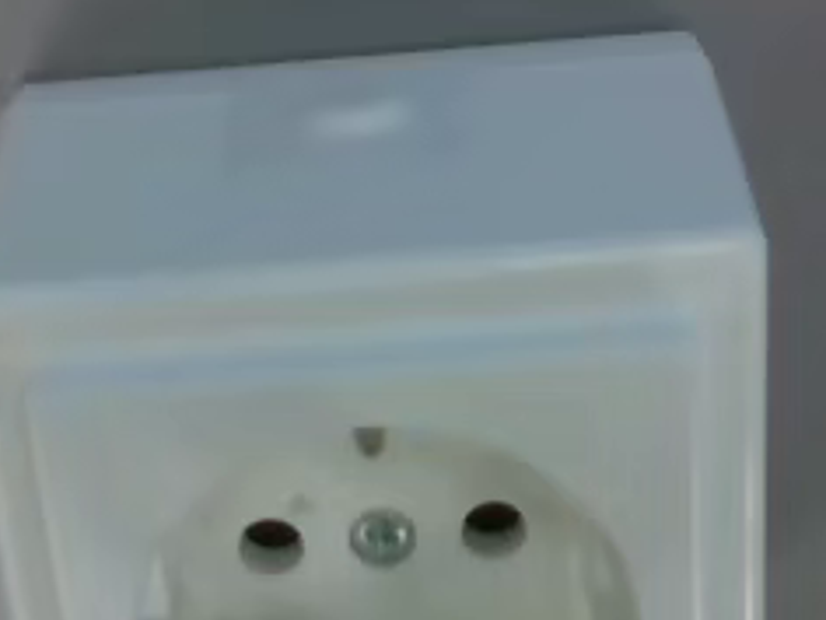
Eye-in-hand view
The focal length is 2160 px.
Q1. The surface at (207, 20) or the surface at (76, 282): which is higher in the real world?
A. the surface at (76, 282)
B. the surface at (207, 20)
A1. A.

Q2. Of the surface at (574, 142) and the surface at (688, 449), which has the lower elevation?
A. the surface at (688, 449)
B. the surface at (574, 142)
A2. B.

